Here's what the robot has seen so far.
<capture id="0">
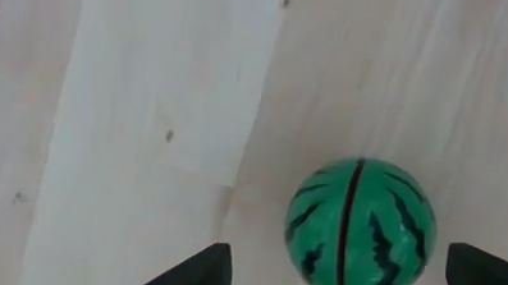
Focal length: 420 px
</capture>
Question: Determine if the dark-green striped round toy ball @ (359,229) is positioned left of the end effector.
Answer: No

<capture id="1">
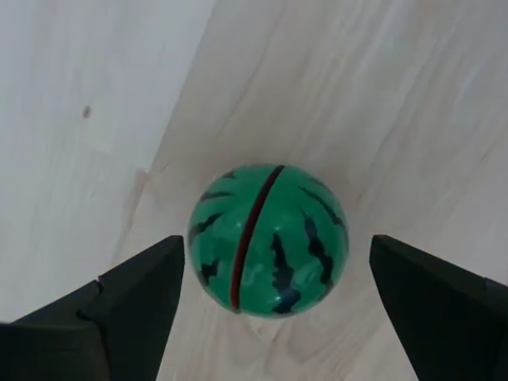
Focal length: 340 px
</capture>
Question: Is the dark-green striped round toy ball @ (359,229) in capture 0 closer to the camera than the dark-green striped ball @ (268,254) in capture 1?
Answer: No

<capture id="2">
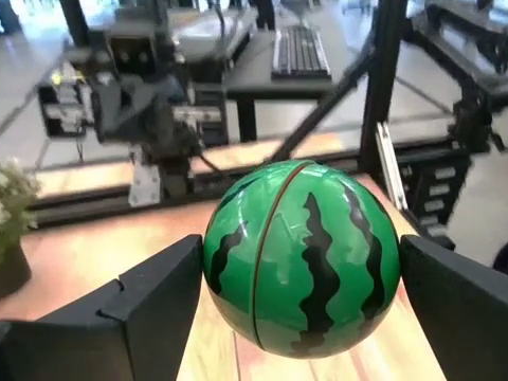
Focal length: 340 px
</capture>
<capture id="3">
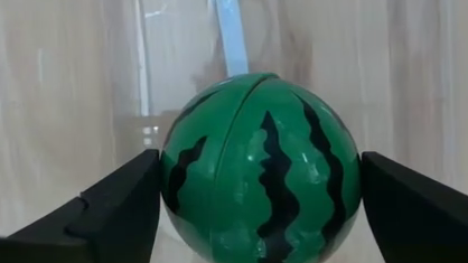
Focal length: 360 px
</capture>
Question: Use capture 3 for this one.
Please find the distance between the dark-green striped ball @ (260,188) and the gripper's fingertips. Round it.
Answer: Approximately 1 inch

